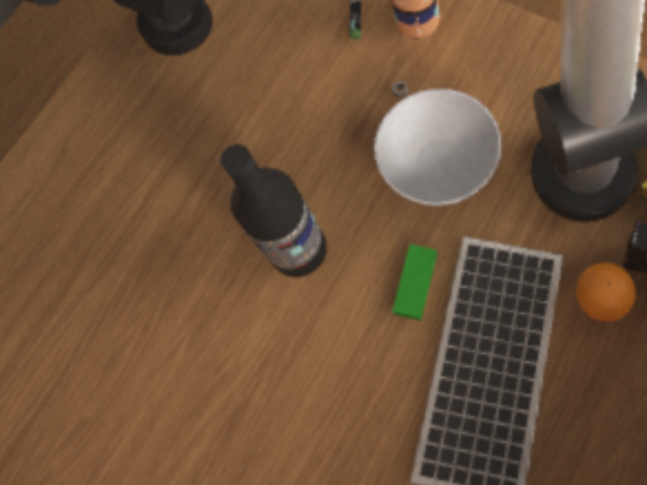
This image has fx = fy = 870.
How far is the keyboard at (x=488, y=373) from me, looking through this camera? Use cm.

It's about 105.2 centimeters away.

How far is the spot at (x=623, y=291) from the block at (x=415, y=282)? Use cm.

Estimated: 25.7 centimeters.

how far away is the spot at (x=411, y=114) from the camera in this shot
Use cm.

Approximately 115.4 centimeters.

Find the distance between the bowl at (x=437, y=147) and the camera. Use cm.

The camera is 116.6 centimeters from the bowl at (x=437, y=147).

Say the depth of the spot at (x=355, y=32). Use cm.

Close to 123.2 centimeters.

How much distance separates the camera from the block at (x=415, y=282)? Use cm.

109.8 centimeters, roughly.

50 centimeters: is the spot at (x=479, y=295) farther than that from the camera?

Yes.

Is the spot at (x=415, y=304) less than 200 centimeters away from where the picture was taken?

Yes.

